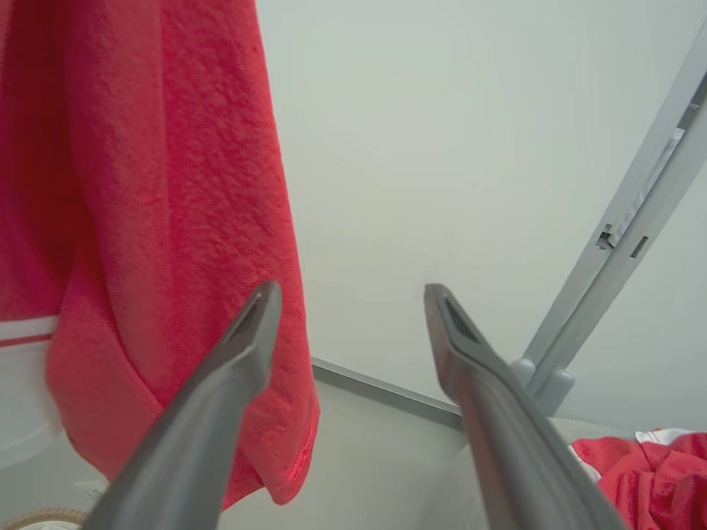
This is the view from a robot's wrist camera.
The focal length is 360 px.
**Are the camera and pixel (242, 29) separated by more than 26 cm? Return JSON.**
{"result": false}

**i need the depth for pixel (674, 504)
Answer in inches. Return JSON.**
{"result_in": 10.0}

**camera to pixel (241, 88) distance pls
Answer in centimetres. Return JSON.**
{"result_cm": 12.5}

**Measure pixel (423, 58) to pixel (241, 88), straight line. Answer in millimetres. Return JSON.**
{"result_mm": 452}

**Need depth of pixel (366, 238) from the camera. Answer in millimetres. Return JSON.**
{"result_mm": 623}

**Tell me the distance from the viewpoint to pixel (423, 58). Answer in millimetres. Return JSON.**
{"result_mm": 494}

